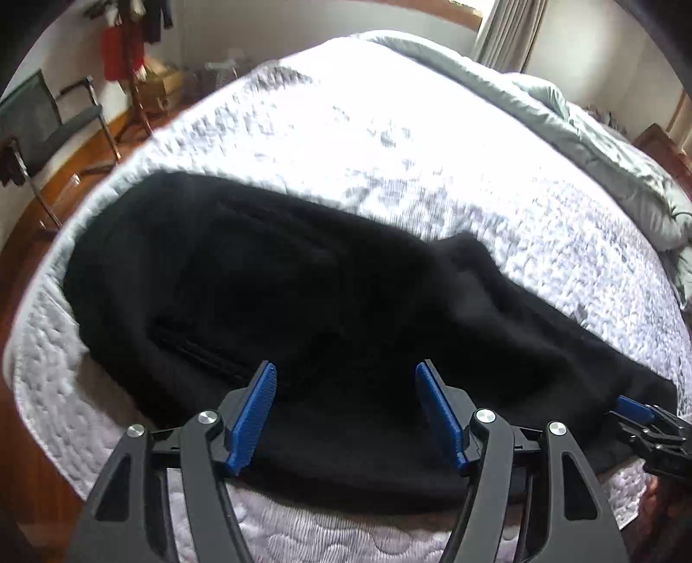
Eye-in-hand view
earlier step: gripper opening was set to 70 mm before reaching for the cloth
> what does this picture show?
a dark piece of clothing is spread out on a quilted bed, with gripper jaws with blue pads in the foreground.
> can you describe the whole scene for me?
it's a bedroom with a big bed covered in a pale quilted spread, and a black garment is lying across it. gripper jaws with blue pads reach in from the bottom and the right edge. behind the bed there's a dark chair on a wooden floor, a stand with things hanging on it, and a pale green blanket bunched up along the far side.
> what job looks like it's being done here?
it looks like a black garment is being handled on a bed, maybe to fold it.
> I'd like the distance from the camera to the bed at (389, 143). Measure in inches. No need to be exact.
13
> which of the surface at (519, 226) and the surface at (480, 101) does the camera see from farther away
surface at (480, 101)
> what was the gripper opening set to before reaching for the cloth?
70 mm
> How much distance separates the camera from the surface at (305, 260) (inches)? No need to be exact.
6
